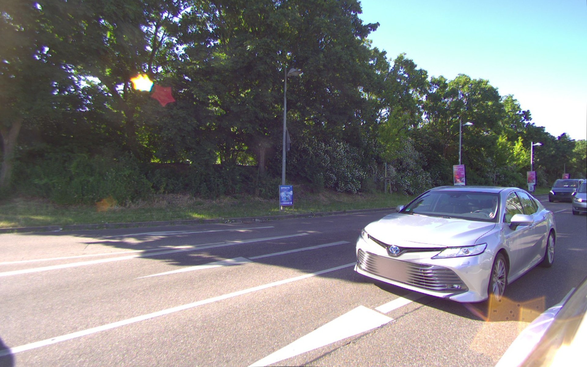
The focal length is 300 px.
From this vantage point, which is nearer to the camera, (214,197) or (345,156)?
(214,197)

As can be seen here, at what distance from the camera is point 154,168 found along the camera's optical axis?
15568 mm

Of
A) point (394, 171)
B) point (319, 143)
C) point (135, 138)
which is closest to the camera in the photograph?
point (135, 138)

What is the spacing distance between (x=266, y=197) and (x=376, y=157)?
42.9 ft

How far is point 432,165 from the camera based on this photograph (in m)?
30.2

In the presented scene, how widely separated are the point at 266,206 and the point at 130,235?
268 inches

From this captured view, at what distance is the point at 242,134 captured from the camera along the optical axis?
15.3 meters

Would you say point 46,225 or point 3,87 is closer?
point 46,225

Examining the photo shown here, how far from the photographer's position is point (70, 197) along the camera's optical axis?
11.3 metres

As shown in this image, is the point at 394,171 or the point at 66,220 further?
the point at 394,171

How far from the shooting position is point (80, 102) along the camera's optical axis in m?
13.8

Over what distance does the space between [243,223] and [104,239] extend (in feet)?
14.3

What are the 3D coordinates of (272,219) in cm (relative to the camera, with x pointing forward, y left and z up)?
(1221, 70, -153)

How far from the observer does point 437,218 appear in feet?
14.3

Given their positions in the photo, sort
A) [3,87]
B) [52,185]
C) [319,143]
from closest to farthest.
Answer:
1. [3,87]
2. [52,185]
3. [319,143]

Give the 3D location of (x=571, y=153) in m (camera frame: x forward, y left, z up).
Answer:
(47.19, -43.87, 3.97)

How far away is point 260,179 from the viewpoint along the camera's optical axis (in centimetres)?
1623

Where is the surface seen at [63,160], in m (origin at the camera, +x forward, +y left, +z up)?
(13.26, 9.88, 0.81)

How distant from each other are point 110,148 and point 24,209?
4.46 metres

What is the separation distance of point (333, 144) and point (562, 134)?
157 ft

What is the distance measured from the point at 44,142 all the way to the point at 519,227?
19.7 metres

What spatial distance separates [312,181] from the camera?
19887mm

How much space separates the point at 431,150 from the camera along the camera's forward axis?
29.6 meters
